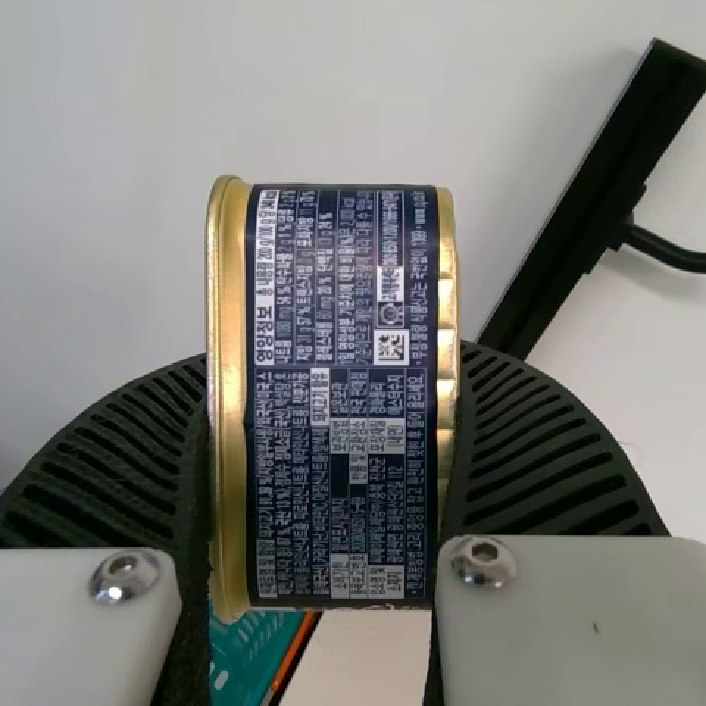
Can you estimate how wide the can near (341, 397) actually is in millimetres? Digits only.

46

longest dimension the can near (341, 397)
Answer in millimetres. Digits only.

80

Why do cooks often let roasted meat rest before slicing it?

Resting helps the meat hold on to its juices, so it stays moister when cut.

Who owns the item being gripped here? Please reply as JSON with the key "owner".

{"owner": "can't tell from the photo"}

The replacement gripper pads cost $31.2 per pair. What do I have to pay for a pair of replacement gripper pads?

$31.2 per pair

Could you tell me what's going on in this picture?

A gripper with black ribbed fingers is holding a gold-rimmed can on its side, with a dark label covered in Korean text facing the camera.

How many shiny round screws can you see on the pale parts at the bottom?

There are two screws, one on each side.

